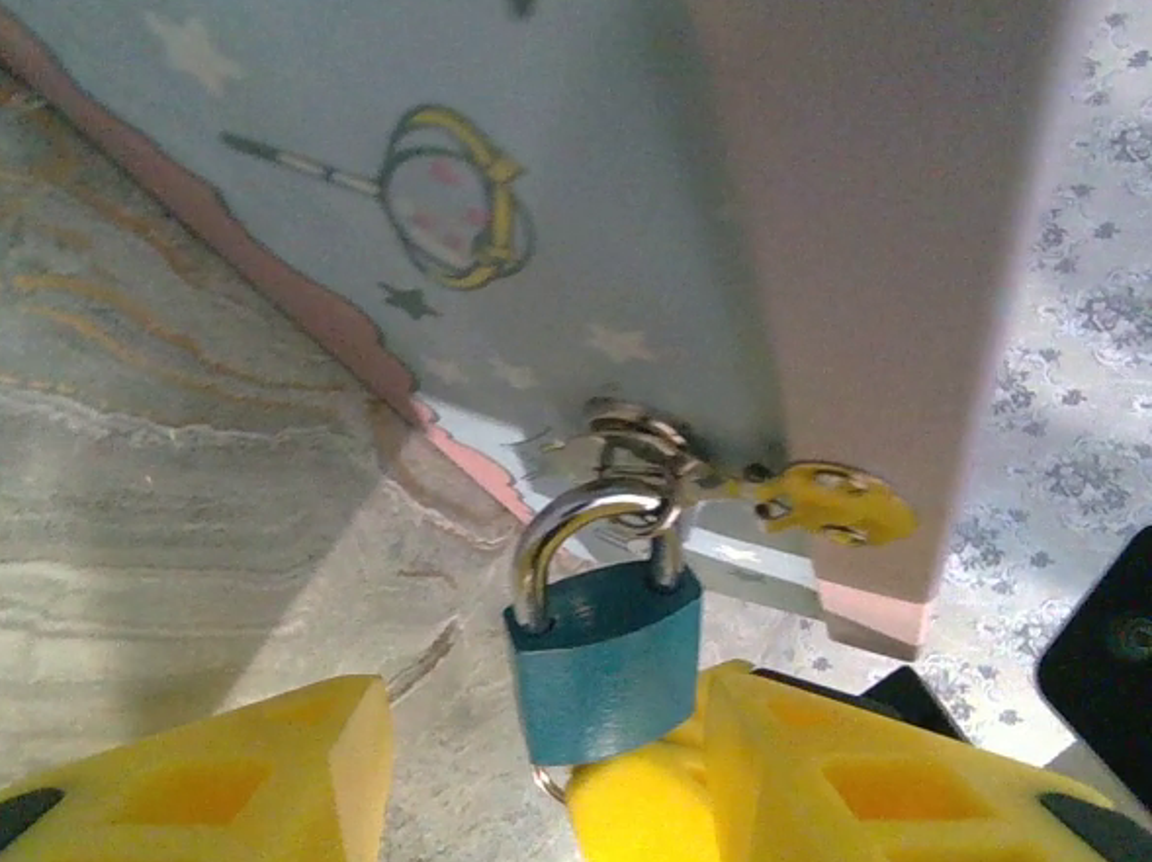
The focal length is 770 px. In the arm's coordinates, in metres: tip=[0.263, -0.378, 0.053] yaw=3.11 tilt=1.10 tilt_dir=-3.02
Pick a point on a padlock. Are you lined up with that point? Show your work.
Padlock: at (605, 659)
Going straight down, the gripper lands at: (546, 717)
Gap right in the picture ≈ 0.005 m
Gap up in the picture ≈ 0.007 m
Picture right, in the arm's axes = (cos(yaw), sin(yaw)) = (cos(3.11), sin(3.11)) = (-1.000, 0.032)
Picture up, in the arm's axes = (-sin(yaw), cos(yaw)) = (-0.032, -1.000)
Move = gap right × picture right + gap up × picture up = 0.005 × (-1.000, 0.032) + 0.007 × (-0.032, -1.000) = (-0.005, -0.007) m
Goal = tip + move = (0.263, -0.378) + (-0.005, -0.007) = (0.258, -0.385) m
Distance to move = √((-0.005)² + (-0.007)²) = 0.009 m
Lined up (within 0.02 m)? 0.009 < 0.02, so yes
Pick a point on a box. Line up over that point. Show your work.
Box: at (487, 135)
Going straight down, the gripper lands at: (546, 717)
Gap right in the picture ≈ -0.029 m
Gap up in the picture ≈ 0.064 m
Picture right, in the arm's axes = (cos(yaw), sin(yaw)) = (cos(3.11), sin(3.11)) = (-1.000, 0.032)
Picture up, in the arm's axes = (-sin(yaw), cos(yaw)) = (-0.032, -1.000)
Move = gap right × picture right + gap up × picture up = -0.029 × (-1.000, 0.032) + 0.064 × (-0.032, -1.000) = (0.027, -0.065) m
Goal = tip + move = (0.263, -0.378) + (0.027, -0.065) = (0.290, -0.443) m
Distance to move = √(0.027² + (-0.065)²) = 0.070 m
Already lined up (within 0.02 m)? 0.070 ≥ 0.02, so no
